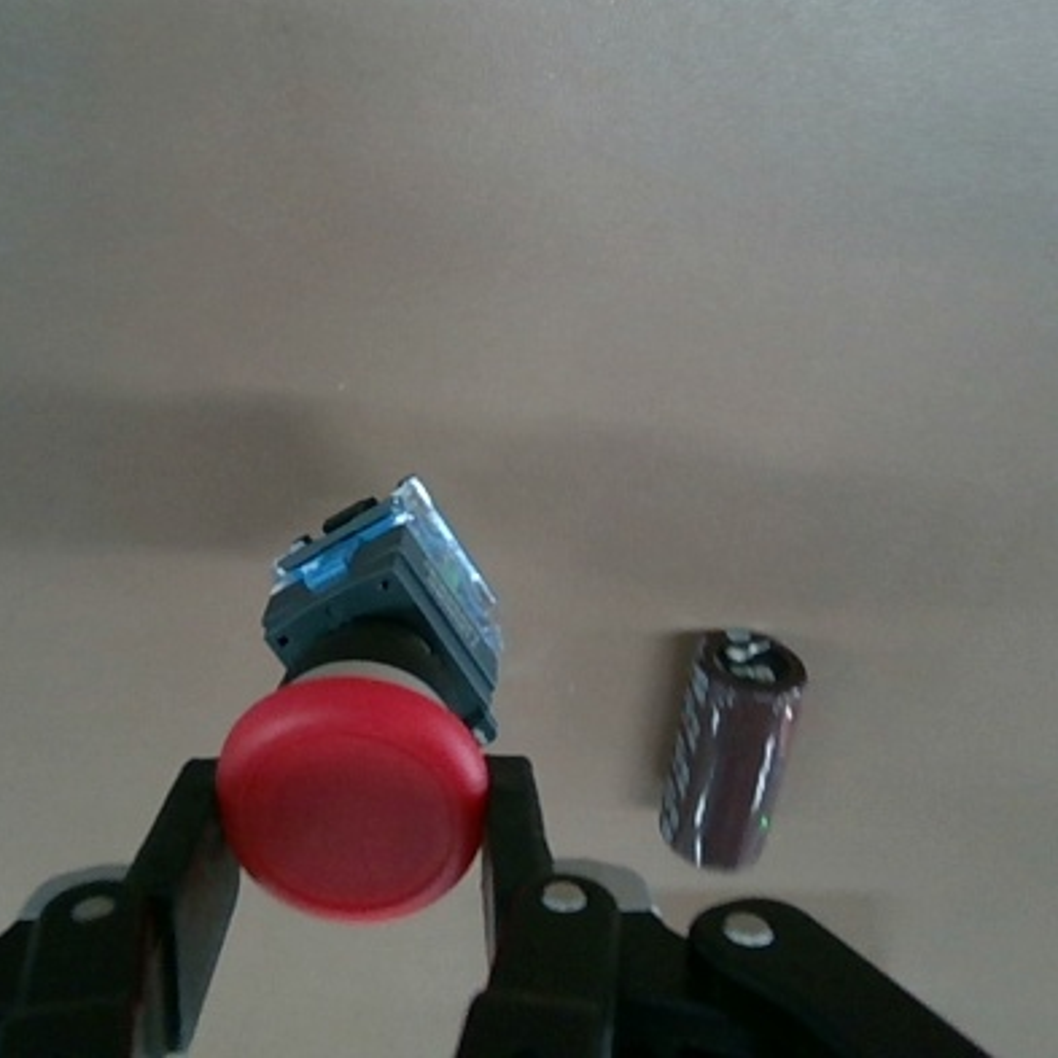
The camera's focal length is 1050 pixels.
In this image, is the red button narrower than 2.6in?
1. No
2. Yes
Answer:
2
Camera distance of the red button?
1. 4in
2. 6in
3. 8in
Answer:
2
